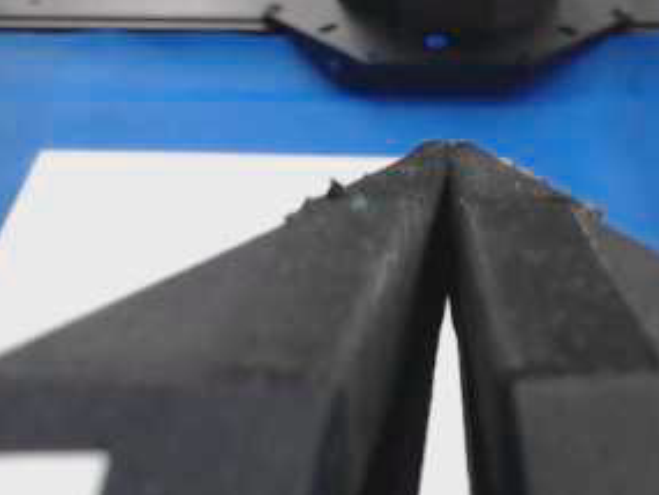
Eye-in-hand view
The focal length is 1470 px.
Q1. Please identify which of pixel (458, 119) and pixel (100, 209) is nearest the camera.
A1. pixel (100, 209)

Q2. Is pixel (65, 17) more remote from the camera than pixel (542, 130)? (Y/N)
A2. Y

Q3. Quick check: how far is pixel (458, 119) from pixel (100, 209), in mm? Number only.
A3. 577

Q4. How far is pixel (107, 433) from me, looking through this camera, in mm? Number only.
A4. 62

Q5. What's farther from the viewpoint: pixel (655, 45) or pixel (193, 227)?
A5. pixel (655, 45)

